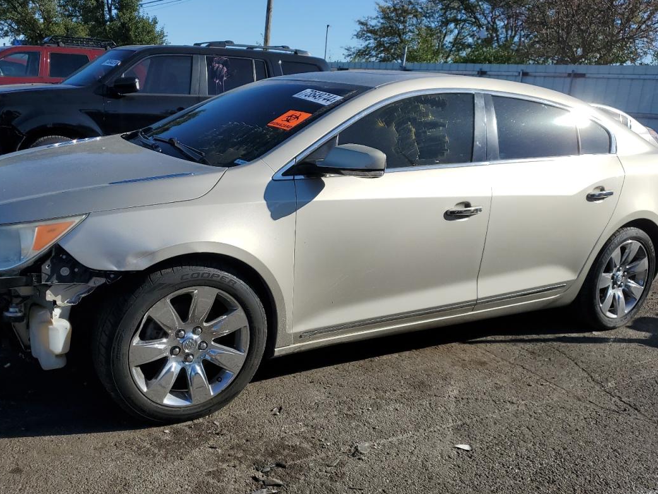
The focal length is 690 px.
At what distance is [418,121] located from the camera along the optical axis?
3.96 metres

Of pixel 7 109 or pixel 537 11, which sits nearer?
pixel 7 109

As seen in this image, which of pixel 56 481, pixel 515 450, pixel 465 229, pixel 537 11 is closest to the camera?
pixel 56 481

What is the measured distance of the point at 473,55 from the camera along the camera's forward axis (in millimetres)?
39929

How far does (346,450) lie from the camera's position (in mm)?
3169

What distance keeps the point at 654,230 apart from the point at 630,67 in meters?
16.1

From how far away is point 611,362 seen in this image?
14.6ft

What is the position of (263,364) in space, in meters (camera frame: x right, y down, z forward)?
(-0.39, 0.70, 4.08)

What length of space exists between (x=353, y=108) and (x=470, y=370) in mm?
1722

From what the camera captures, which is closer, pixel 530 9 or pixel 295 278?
pixel 295 278

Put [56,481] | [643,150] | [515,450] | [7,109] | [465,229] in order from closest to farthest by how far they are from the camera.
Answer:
[56,481] → [515,450] → [465,229] → [643,150] → [7,109]

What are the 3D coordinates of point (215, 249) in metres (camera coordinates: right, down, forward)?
(-0.52, 0.01, 3.13)

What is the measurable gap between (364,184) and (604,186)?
1859mm

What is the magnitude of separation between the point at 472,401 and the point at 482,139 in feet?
5.03

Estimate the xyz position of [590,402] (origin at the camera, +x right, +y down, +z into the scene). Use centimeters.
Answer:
(144, 86, 386)

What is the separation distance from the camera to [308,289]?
3482 mm

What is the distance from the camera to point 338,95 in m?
3.91

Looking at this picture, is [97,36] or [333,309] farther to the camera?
[97,36]

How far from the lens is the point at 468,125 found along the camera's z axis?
411 cm

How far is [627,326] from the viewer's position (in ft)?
16.9

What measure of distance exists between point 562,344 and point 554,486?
1.84 metres

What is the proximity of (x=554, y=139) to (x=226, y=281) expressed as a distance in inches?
97.4

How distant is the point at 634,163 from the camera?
15.6ft
